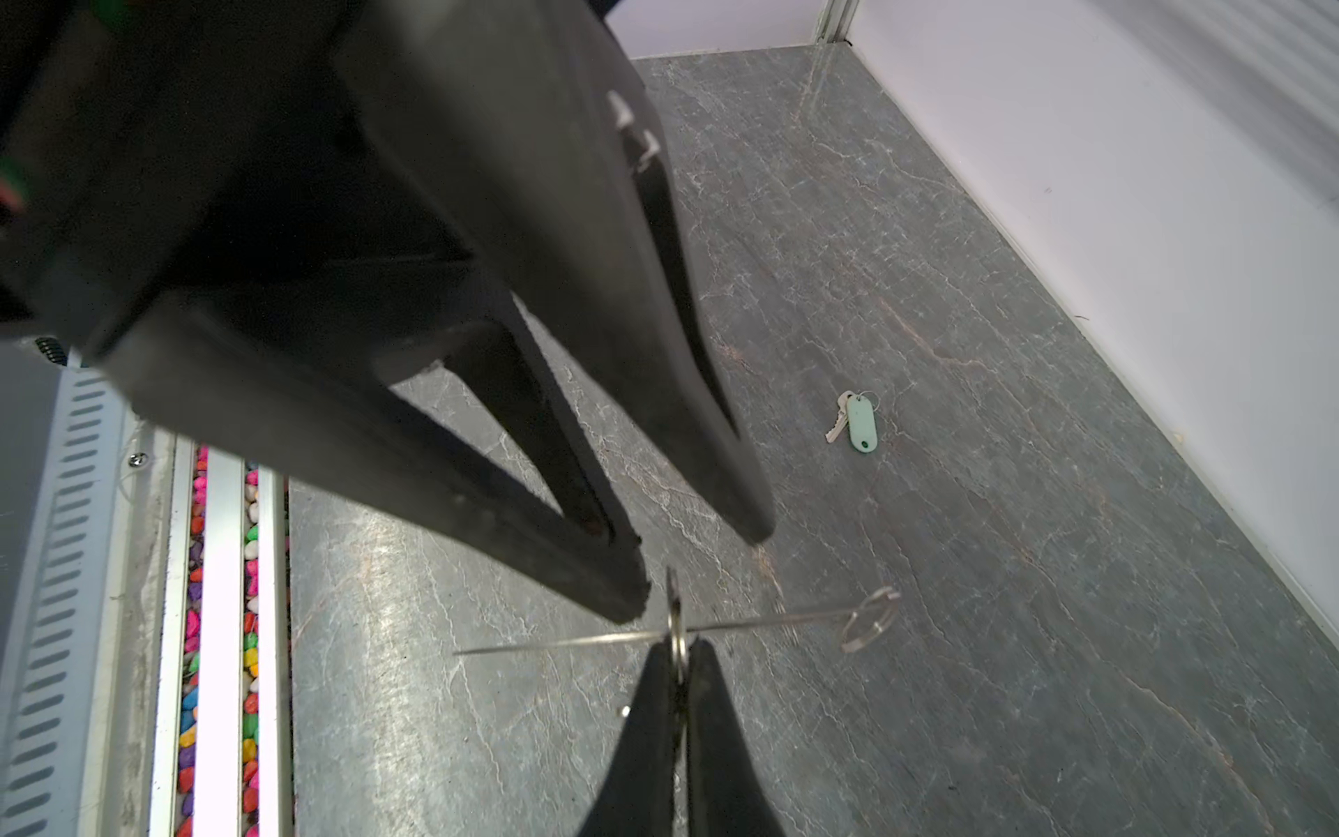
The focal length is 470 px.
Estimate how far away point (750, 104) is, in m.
0.576
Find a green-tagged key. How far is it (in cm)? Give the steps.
Pixel: (858, 405)
Edge pixels: (858, 395), (865, 452)
Size in the image = √((865 - 858)² + (452 - 395)²) = 57 px
Real size ≈ 4.6 cm
Depth = focal length · real size / size in the image = 470 · 4.6 / 57 = 37.9 cm
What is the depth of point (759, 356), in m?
0.414
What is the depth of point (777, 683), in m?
0.305
